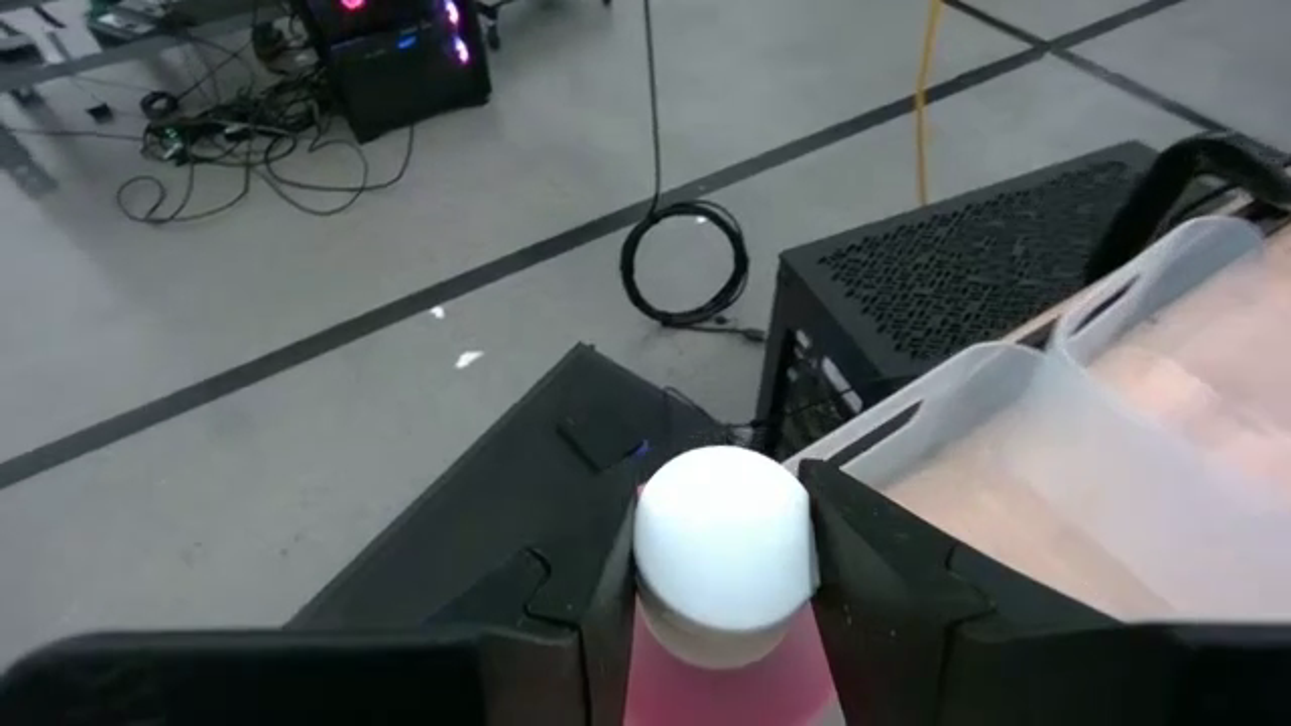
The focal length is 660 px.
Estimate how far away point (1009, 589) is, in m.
0.063
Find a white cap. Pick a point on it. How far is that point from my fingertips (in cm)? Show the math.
Where the fingertips would meet: at (711, 484), depth ≈ 11.0 cm
White cap: at (723, 511), depth ≈ 8.6 cm
Ahead = object depth - fingertip depth = 8.6 - 11.0 = -2.4 cm
Right of the fingertips ≈ -0.1 cm
Down from the fingertips ≈ 0.0 cm
Straight-line distance = √(ahead² + right² + down²) = √((-2.4)² + (-0.1)² + 0.0²) = 2.4 cm
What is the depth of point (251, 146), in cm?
204.0
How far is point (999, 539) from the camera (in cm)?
28.9
